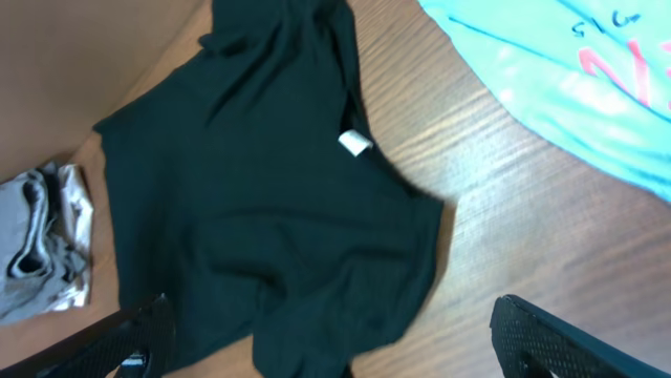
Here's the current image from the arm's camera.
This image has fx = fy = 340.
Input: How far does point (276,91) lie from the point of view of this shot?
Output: I'd estimate 0.442 m.
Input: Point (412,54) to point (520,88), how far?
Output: It comes to 0.112 m.
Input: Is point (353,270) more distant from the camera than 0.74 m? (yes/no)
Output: No
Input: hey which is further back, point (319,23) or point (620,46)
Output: Looks like point (319,23).
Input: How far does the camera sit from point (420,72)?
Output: Its depth is about 0.347 m.
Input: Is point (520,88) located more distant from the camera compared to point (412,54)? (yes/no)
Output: No
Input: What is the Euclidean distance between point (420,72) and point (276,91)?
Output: roughly 0.189 m
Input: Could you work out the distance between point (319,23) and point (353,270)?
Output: It comes to 0.284 m.
